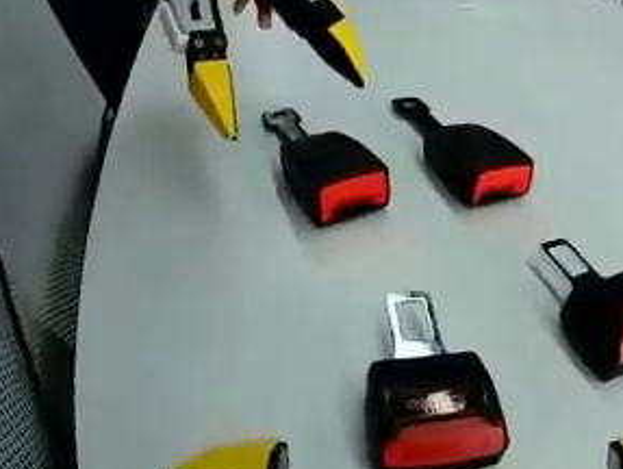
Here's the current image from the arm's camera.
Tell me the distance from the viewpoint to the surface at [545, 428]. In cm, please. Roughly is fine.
17 cm

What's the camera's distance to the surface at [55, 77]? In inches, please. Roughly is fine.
14 in

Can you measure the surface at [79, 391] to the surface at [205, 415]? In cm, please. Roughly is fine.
7 cm

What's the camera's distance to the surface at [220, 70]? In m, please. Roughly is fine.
0.26 m

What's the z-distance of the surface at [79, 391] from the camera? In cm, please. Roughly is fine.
20 cm

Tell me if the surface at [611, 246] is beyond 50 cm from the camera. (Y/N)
N

